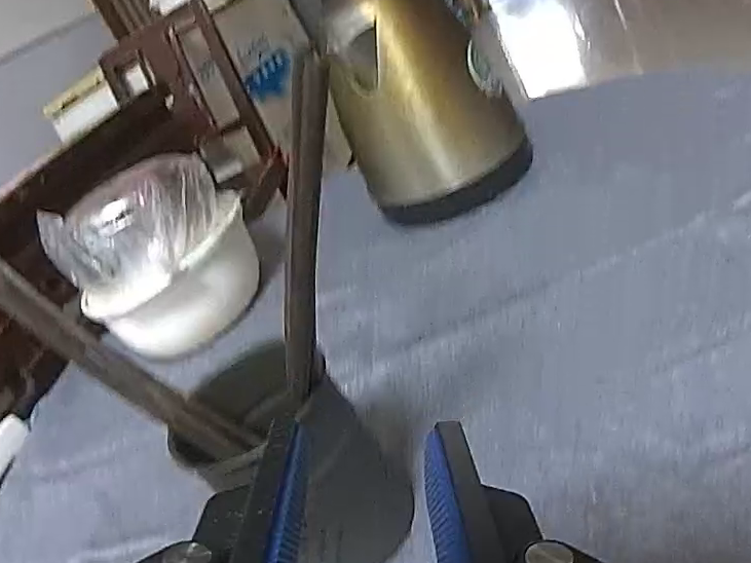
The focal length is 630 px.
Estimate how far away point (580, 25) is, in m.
2.972
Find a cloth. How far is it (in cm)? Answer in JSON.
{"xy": [734, 342], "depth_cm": 28.1}
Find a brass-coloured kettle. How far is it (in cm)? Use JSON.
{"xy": [430, 123], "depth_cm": 49.9}
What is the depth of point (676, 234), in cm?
37.4
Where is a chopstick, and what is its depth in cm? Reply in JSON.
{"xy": [214, 435], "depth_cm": 27.4}
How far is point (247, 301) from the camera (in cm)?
57.6
